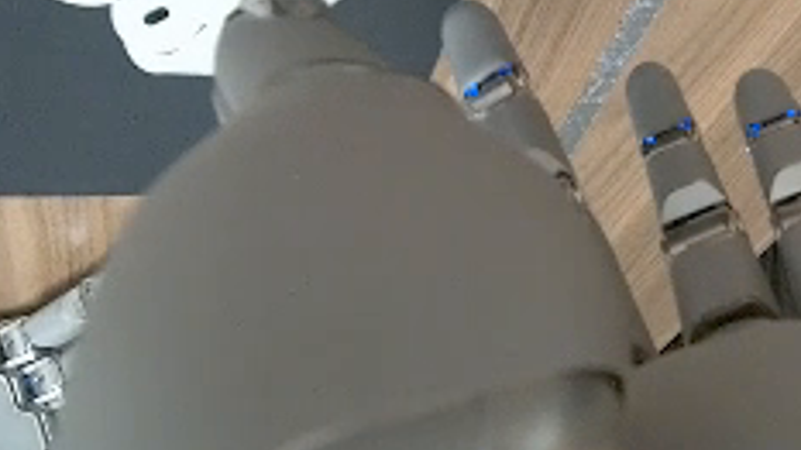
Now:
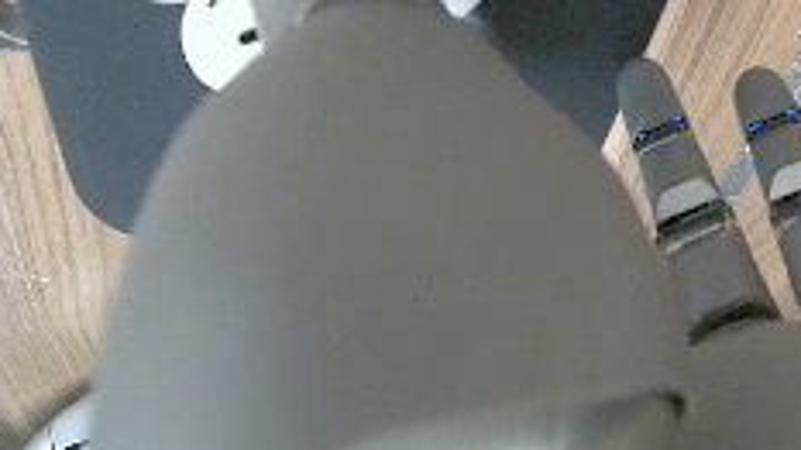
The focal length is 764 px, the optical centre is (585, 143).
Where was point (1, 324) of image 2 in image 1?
out of view
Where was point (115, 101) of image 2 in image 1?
out of view
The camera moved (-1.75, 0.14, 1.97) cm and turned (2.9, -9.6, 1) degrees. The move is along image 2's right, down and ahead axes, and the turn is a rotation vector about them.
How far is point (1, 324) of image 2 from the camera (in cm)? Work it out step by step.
Match in image 1: out of view, so can't triangulate
Estimated depth ≈ 35.6 cm
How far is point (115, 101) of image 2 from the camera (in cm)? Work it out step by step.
Match in image 1: out of view, so can't triangulate
Estimated depth ≈ 17.9 cm
